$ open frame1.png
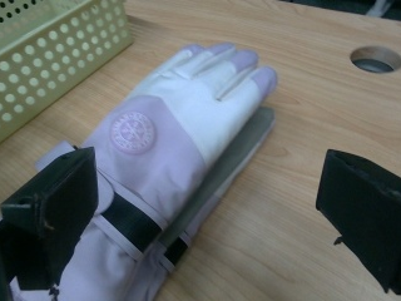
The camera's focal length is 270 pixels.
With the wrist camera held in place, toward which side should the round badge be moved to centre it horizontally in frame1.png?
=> right
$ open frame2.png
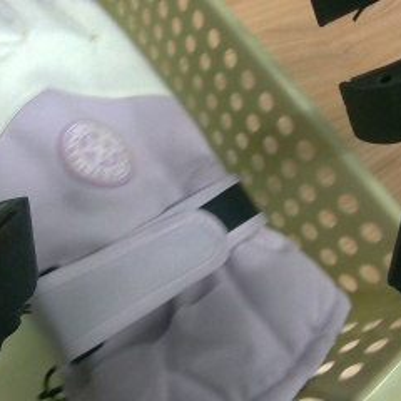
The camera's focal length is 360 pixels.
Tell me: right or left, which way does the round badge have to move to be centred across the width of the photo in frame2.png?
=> right
